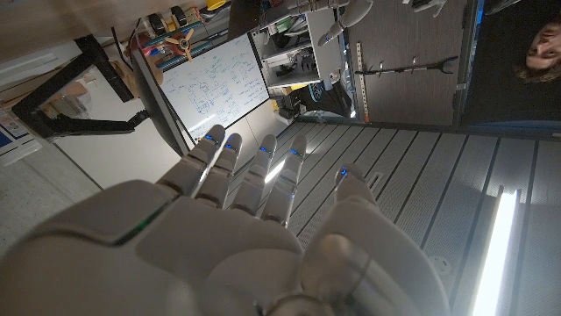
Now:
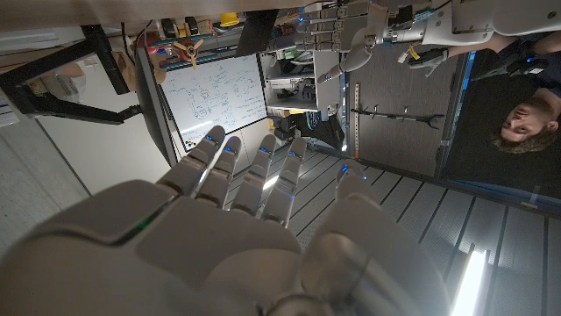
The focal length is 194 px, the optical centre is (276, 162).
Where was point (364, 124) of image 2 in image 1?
[370, 84]
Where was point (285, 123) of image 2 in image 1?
[288, 100]
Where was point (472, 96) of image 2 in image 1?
[487, 29]
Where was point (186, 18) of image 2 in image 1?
[172, 10]
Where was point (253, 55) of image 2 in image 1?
[245, 36]
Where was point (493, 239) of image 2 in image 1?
[523, 177]
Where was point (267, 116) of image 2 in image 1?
[270, 97]
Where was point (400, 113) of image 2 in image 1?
[408, 65]
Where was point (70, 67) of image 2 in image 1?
[73, 86]
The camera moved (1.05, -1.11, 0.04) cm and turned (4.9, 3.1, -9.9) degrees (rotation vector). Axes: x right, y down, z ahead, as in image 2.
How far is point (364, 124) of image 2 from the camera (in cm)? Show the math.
Same point in image 1: (370, 84)
Lens distortion: small, but non-square pixels can throw off triangulation
Estimated depth ≈ 236.4 cm
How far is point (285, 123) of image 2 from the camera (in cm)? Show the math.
Same point in image 1: (288, 100)
Lens distortion: small
Corrected for the turn = (288, 100) rotated by (-4.9, -3.1, 9.9) degrees = (286, 120)
Parallax in y = 120 - 123 = -3 px, too small to triangulate
Estimated depth ≈ 273.7 cm
